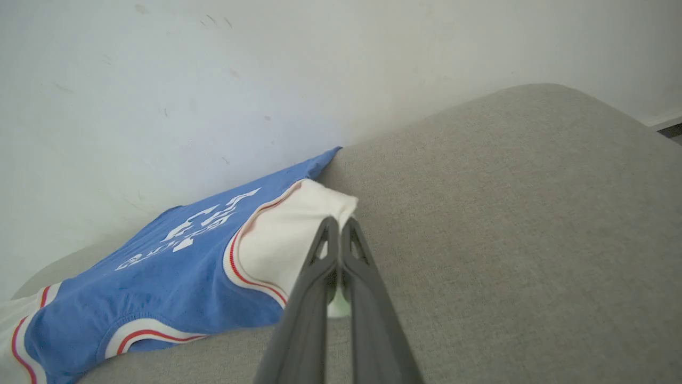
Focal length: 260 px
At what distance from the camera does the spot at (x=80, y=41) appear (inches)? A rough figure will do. The depth is 14 in.
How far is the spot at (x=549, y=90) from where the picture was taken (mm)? It's roughly 342 mm from the lens.
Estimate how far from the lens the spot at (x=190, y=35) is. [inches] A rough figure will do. Estimated at 15 in.
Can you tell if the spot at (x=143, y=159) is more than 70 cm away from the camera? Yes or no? No
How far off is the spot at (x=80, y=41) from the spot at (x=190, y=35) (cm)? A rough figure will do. The distance is about 16 cm.
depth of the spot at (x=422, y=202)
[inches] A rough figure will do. Close to 11 in.
